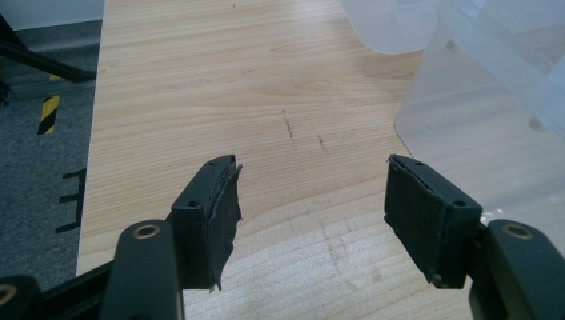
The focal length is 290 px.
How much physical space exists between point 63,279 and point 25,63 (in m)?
0.751

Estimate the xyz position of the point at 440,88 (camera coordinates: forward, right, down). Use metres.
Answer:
(0.177, 0.097, -0.044)

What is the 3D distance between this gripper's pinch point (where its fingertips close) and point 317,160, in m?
0.101

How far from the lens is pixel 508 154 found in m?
0.145

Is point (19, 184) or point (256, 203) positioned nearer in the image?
point (256, 203)

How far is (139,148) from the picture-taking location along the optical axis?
0.216 metres

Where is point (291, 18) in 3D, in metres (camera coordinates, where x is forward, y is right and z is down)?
(0.317, 0.009, -0.156)

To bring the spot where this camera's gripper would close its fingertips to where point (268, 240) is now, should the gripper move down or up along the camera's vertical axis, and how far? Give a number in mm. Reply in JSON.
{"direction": "down", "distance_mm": 43}

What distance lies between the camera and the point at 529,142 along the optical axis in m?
0.133

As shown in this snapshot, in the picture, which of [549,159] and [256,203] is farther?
[256,203]

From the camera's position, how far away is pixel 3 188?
83.9 cm

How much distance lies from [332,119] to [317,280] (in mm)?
125

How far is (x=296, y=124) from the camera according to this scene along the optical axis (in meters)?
0.232

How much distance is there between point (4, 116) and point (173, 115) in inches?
45.41

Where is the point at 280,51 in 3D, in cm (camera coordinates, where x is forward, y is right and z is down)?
(28.3, -0.3, -10.6)

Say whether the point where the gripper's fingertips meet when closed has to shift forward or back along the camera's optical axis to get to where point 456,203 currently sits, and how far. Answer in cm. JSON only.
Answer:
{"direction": "back", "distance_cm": 4.1}

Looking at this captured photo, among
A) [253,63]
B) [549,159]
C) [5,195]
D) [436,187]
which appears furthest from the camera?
[5,195]

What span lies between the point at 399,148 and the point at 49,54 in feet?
4.946

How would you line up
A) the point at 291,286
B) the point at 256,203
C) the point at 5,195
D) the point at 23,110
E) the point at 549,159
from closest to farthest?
the point at 549,159 → the point at 291,286 → the point at 256,203 → the point at 5,195 → the point at 23,110

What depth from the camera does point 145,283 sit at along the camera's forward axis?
0.053 meters

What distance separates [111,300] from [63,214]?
957 millimetres

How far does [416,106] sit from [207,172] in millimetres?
170

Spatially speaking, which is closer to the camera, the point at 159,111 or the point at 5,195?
the point at 159,111

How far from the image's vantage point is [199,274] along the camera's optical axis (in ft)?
0.243

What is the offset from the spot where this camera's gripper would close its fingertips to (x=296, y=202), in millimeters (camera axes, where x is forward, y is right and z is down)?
(81, -1, 21)

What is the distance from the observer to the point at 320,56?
0.920ft

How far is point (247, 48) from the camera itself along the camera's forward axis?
0.935ft
